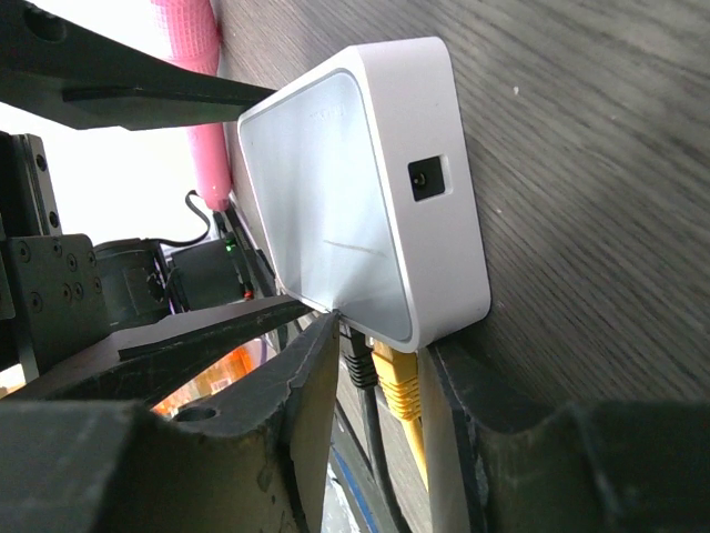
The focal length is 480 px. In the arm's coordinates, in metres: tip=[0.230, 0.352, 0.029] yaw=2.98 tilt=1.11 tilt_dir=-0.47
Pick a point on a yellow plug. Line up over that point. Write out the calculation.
Yellow plug: at (405, 389)
Going straight down, the gripper lands at: (420, 307)
Offset right in the picture: about 0.018 m, after correcting for the viewing angle (in raw pixels, the point is left of the landing spot)
Offset up in the picture: about -0.013 m
Picture right, in the arm's axes = (cos(yaw), sin(yaw)) = (cos(2.98), sin(2.98)) = (-0.987, 0.161)
Picture up, in the arm's axes = (-sin(yaw), cos(yaw)) = (-0.161, -0.987)
Move = offset right * picture right + offset up * picture up = 0.018 * (-0.987, 0.161) + (-0.013) * (-0.161, -0.987) = (-0.016, 0.016) m
Target = tip + move = (0.230, 0.352) + (-0.016, 0.016) = (0.214, 0.368) m
Length of the move = sqrt((-0.016)^2 + 0.016^2) = 0.023 m
Lined up before the move (within 0.02 m)? 0.023 >= 0.02, so no
